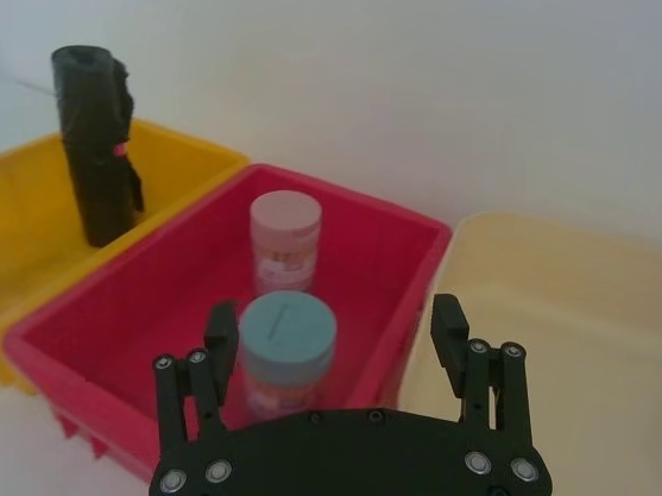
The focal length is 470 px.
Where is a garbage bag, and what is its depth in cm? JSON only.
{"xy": [94, 150], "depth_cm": 34.9}
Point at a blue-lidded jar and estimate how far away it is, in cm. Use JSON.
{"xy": [282, 353], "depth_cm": 22.4}
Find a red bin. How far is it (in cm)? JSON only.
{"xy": [158, 282], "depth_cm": 32.3}
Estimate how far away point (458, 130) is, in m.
0.414
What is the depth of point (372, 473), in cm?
9.7
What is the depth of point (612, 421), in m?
0.306
